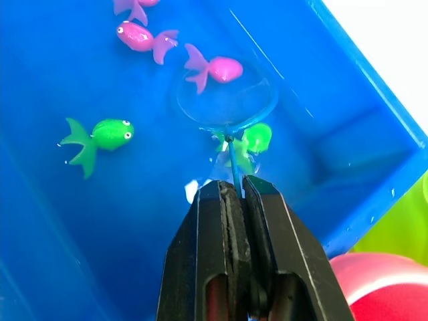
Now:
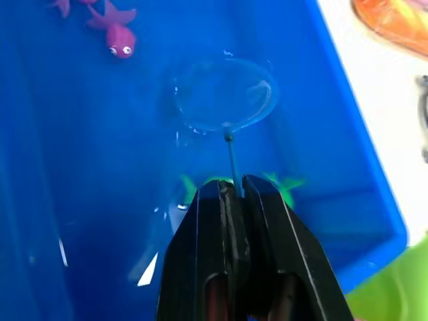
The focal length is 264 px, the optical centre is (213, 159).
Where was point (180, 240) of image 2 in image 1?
on the gripper
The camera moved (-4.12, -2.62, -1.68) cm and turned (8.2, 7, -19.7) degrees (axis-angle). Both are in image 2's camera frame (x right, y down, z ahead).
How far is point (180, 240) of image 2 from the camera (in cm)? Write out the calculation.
Match in image 1: it moves with the camera, so can't triangulate
Depth by eye ≈ 6.2 cm
